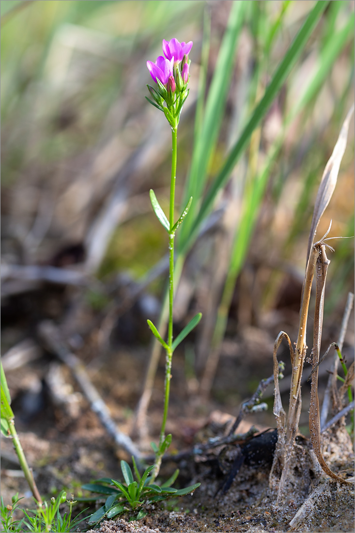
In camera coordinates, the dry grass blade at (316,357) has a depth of 154 millimetres.
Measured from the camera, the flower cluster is 142 millimetres away.
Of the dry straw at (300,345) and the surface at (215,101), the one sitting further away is the surface at (215,101).
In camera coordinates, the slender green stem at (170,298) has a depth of 160 millimetres.
